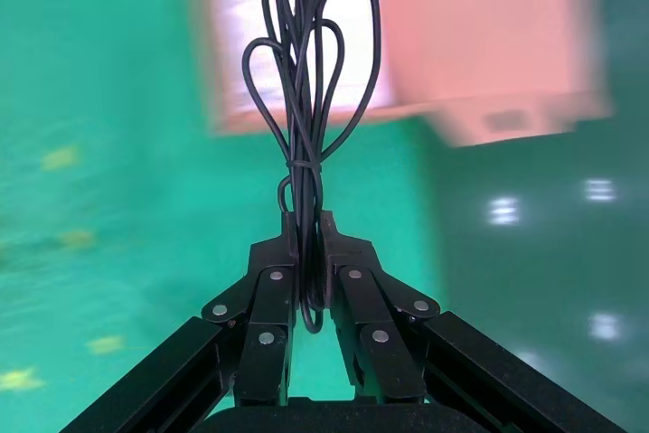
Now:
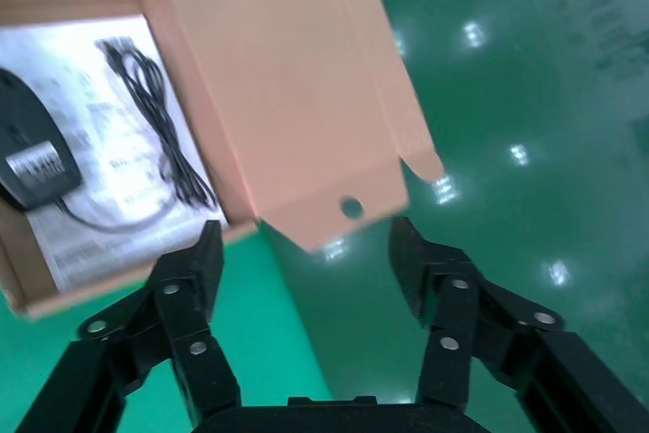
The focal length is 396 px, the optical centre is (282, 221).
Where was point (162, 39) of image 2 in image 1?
out of view
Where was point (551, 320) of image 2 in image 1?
on the gripper
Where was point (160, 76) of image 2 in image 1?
out of view
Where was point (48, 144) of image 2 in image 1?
out of view
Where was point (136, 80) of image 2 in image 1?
out of view
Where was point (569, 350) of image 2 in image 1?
on the gripper
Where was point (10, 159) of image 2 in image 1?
out of view
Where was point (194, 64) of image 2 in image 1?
out of view
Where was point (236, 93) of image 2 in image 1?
out of view
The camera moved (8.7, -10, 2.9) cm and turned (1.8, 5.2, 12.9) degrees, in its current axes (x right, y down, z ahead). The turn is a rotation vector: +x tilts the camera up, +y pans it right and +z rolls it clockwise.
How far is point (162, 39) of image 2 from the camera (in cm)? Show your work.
In image 1: out of view, so can't triangulate
Depth by eye ≈ 34.8 cm
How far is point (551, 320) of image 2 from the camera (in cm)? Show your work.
In image 1: it moves with the camera, so can't triangulate
Depth by eye ≈ 9.8 cm
